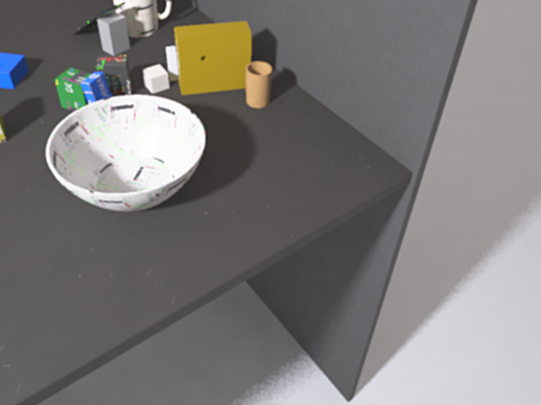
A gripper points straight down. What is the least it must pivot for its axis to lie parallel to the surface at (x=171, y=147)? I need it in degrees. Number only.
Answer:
38
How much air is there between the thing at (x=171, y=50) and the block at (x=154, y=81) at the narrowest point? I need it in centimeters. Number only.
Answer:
1.3
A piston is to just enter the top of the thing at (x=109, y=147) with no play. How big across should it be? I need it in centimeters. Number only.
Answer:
24.3
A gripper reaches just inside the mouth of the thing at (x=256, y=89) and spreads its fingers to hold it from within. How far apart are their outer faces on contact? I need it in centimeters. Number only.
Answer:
4.6
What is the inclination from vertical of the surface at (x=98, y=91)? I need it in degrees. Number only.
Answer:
11
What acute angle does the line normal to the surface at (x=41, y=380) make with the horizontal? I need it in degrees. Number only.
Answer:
89
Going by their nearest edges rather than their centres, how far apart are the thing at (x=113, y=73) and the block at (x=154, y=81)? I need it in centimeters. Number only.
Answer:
2.8
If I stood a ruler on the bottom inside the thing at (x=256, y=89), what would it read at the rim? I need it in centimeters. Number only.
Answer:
7.6
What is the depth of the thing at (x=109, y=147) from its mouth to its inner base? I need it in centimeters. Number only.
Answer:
9.6
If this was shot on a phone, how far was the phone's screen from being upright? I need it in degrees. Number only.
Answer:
47
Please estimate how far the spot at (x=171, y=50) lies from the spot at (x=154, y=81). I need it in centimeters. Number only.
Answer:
7.7
